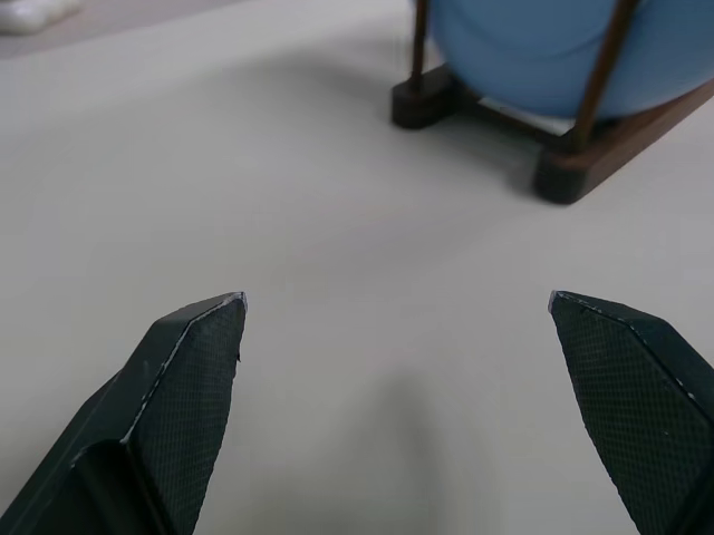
The distance from the camera to the point at (630, 434) is 7.3 cm.
The distance from the camera to the point at (379, 427) is 11.8 cm.
The distance from the camera to the point at (591, 50) is 17.4 cm.
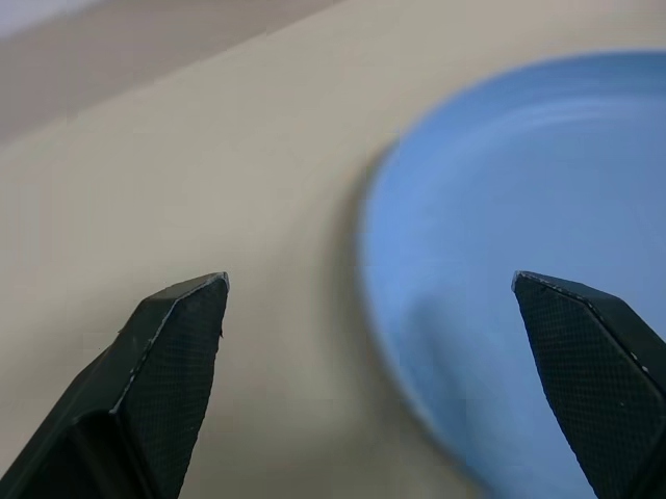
The distance from the camera to the point at (156, 351) is 6.6 cm.
The distance from the camera to the point at (203, 392) is 8.3 cm.
The distance from the camera to the point at (414, 283) is 13.3 cm.
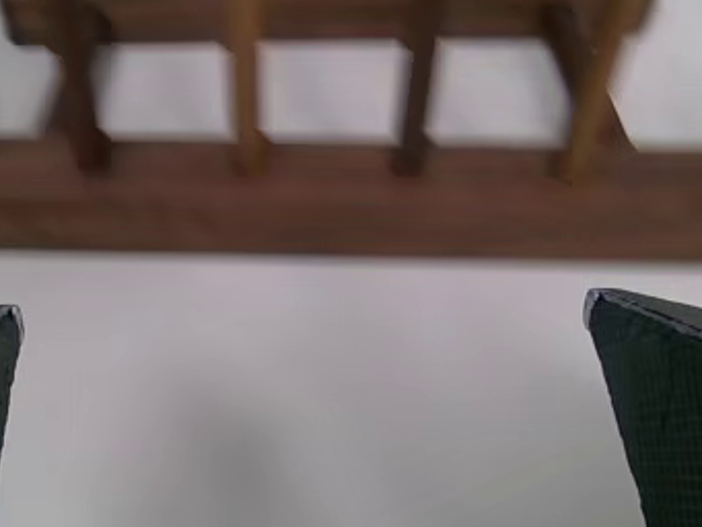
The distance from the camera to the point at (87, 48) is 17.2 cm.
The distance from the camera to the point at (307, 309) is 19.3 cm.
The distance from the camera to the point at (614, 375) is 10.2 cm.
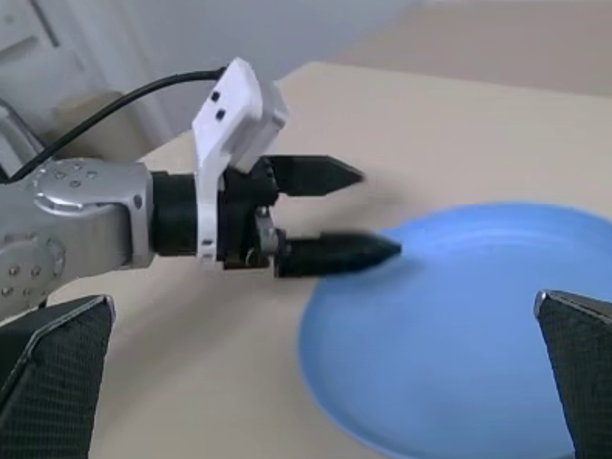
The distance from the camera to the point at (578, 269) is 34.2 cm.
The distance from the camera to the point at (588, 316) is 8.9 cm.
The distance from the camera to the point at (554, 197) is 41.2 cm.
